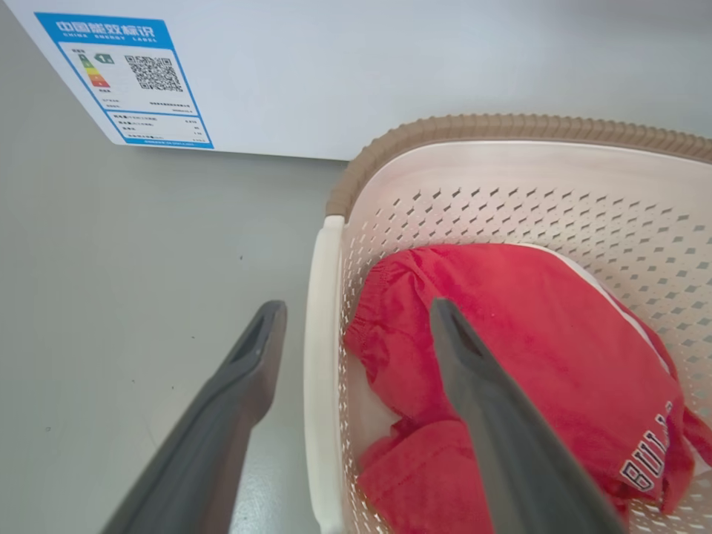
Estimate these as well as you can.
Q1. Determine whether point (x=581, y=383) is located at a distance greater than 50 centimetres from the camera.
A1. no

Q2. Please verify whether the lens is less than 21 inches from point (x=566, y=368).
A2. yes

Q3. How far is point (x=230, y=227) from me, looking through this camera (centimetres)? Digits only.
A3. 29.6

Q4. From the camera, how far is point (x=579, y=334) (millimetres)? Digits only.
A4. 225

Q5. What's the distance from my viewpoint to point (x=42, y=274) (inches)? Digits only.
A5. 10.7

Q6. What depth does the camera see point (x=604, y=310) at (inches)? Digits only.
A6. 9.1

